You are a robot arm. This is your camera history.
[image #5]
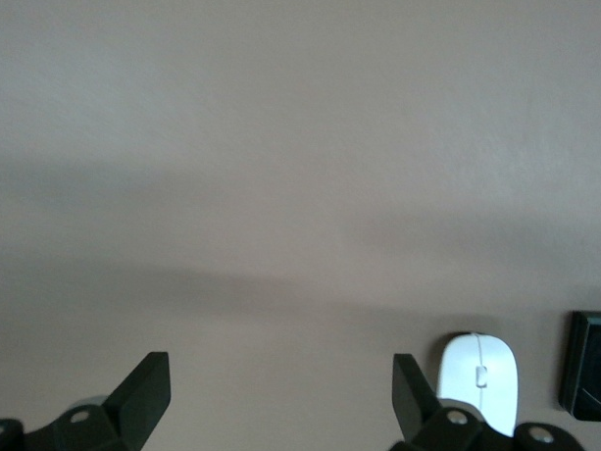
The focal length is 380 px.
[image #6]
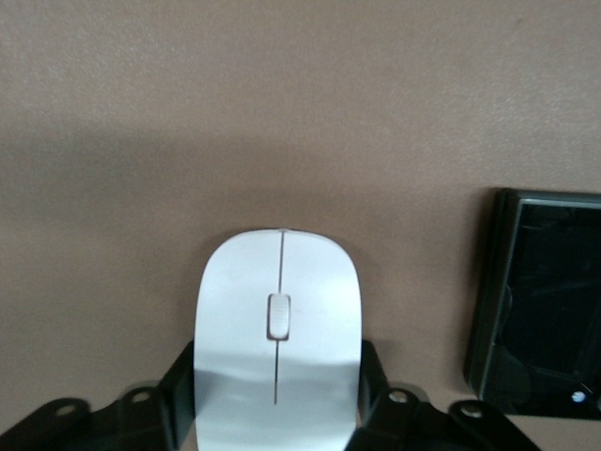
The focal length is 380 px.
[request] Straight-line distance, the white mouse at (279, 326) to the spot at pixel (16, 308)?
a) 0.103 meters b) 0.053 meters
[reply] a
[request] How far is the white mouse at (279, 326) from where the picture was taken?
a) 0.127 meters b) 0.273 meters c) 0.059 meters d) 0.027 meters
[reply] a
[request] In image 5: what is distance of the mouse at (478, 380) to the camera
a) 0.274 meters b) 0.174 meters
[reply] a
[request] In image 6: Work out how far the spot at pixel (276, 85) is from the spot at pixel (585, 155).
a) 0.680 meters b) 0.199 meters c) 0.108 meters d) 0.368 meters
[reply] c
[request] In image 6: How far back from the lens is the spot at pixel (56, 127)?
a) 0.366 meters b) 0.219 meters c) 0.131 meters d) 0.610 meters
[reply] c
